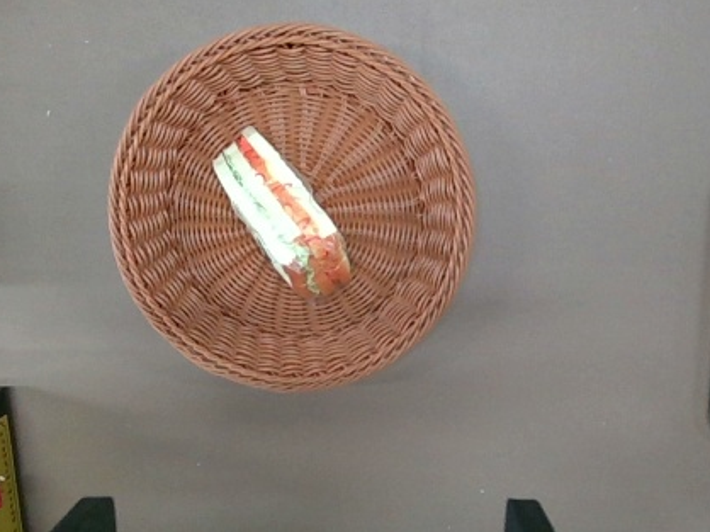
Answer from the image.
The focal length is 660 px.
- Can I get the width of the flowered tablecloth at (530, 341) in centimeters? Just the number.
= not in the image
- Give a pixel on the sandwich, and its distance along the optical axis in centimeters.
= (281, 213), 47.7 centimetres
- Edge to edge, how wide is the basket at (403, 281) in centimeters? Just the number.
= 29.1
